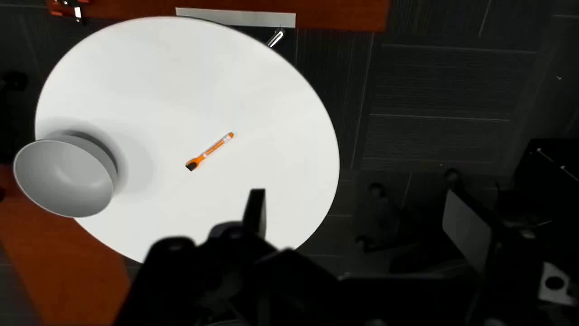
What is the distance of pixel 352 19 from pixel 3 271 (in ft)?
7.49

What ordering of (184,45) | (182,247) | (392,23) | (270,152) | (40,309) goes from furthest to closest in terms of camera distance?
(40,309), (392,23), (270,152), (184,45), (182,247)

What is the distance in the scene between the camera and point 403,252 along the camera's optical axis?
192.5 centimetres

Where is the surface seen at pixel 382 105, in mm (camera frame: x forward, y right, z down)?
(1475, 405, -263)

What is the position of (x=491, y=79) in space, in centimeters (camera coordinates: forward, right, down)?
(142.7, 85.7, -36.3)

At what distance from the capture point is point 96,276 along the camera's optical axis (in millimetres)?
1916

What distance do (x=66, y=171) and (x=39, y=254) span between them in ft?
5.06

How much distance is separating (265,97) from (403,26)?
940 millimetres

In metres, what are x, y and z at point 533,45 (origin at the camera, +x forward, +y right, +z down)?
(1.356, 0.986, -0.486)

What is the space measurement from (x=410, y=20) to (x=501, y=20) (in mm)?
359

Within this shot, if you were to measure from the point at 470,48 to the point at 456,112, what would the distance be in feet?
0.93

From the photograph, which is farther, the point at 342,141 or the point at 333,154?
the point at 342,141

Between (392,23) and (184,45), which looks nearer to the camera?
(184,45)

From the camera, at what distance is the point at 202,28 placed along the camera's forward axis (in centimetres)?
55.1

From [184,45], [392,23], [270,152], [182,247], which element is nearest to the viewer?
[182,247]

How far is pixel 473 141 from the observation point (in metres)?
1.58

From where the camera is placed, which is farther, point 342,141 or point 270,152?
point 342,141

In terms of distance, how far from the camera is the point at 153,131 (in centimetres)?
64.5

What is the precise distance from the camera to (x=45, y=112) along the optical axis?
61.0 cm

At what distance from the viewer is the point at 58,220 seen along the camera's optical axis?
5.590 ft

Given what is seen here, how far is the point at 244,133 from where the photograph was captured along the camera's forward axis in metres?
0.66

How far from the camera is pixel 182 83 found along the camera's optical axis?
0.60m

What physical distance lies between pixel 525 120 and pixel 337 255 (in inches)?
45.89
